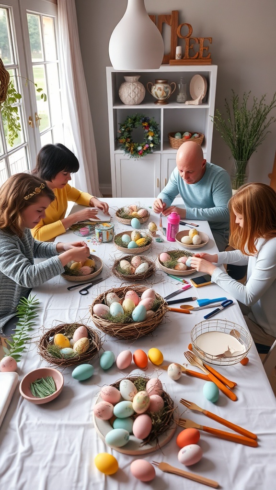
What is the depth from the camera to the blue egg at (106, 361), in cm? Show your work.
Opposite edges: (106, 350), (106, 370)
Actual size across the line of sight ~ 5.8 cm
Size in pixels = 370 - 350 = 20 px
Focal length ~ 400 px
Distance = focal length * actual size / size in pixels = 400 * 5.8 / 20 = 116.0 cm
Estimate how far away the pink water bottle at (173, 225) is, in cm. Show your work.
Opposite edges: (175, 212), (170, 241)
Actual size across the line of sight ~ 14.8 cm
Size in pixels = sqrt((175 - 170)**2 + (241 - 212)**2) = 29 px
Distance = focal length * actual size / size in pixels = 400 * 14.8 / 29 = 204.1 cm
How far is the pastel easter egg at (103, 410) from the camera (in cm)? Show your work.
Opposite edges: (93, 410), (113, 410)
Actual size across the line of sight ~ 4.9 cm
Size in pixels = 113 - 93 = 20 px
Distance = focal length * actual size / size in pixels = 400 * 4.9 / 20 = 98.0 cm
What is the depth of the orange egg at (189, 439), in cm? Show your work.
Opposite edges: (176, 438), (199, 438)
Actual size across the line of sight ~ 5.6 cm
Size in pixels = 199 - 176 = 23 px
Distance = focal length * actual size / size in pixels = 400 * 5.6 / 23 = 97.4 cm
